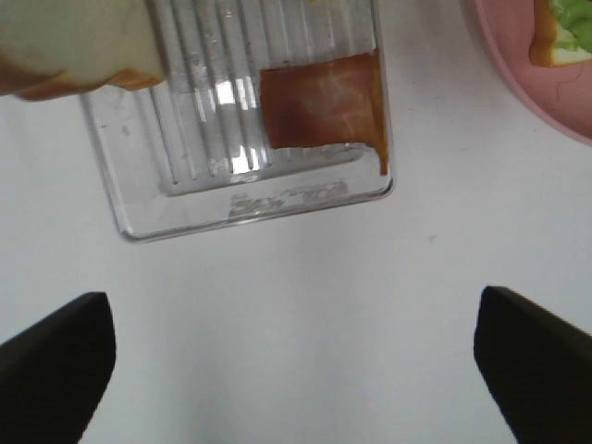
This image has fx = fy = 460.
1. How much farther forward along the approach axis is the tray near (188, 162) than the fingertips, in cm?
About 14.7 centimeters
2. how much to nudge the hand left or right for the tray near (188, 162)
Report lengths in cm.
Left by 5.7 centimeters
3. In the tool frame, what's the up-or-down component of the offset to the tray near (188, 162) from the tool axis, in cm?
Up by 0.2 centimeters
